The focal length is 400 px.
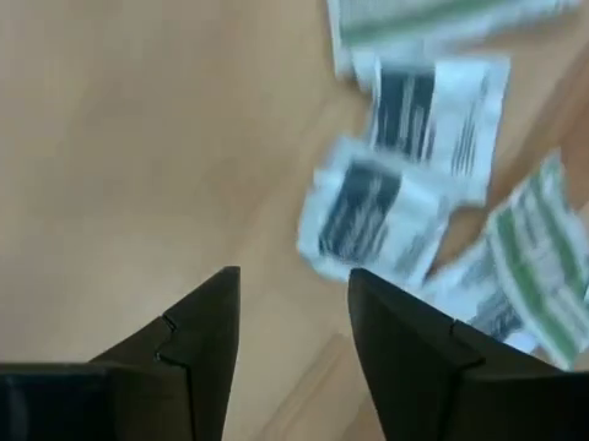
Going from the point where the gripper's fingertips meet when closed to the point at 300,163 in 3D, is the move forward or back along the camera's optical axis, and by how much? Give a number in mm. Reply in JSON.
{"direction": "forward", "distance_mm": 32}

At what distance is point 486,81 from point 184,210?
0.116 metres

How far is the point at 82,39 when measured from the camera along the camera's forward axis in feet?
0.391

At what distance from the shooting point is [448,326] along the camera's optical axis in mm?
74

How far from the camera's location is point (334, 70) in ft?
0.447

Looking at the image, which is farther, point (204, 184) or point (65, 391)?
point (204, 184)

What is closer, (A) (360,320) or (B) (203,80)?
(A) (360,320)

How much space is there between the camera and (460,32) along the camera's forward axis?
0.462 ft

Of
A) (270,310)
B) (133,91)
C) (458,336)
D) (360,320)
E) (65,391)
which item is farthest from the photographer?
(270,310)

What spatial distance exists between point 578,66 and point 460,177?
5.8 centimetres

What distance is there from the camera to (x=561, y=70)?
0.498 feet

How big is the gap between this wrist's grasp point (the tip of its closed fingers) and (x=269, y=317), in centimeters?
4.7

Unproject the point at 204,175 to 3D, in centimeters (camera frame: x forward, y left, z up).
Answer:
(13.6, 3.1, 1.6)

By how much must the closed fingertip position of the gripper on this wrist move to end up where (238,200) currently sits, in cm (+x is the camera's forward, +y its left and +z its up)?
(3.1, 2.1, 2.7)

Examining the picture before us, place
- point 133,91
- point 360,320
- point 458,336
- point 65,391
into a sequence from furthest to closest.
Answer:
point 133,91
point 360,320
point 458,336
point 65,391

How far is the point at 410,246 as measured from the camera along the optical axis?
0.508 feet

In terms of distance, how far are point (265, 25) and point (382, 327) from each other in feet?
0.330

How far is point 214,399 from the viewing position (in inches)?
2.83

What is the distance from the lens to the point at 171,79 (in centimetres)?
12.7

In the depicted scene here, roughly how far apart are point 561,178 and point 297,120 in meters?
0.106

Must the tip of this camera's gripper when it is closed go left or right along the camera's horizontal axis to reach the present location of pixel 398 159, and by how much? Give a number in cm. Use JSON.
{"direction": "right", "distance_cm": 3.6}

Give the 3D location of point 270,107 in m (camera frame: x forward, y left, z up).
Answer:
(0.135, 0.008, 0.038)

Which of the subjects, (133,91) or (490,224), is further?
(490,224)

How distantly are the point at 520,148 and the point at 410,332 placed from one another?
114 millimetres

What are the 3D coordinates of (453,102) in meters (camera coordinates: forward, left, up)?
(0.145, -0.056, 0.042)

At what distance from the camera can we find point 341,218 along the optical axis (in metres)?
0.148

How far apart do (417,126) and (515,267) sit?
0.229 ft
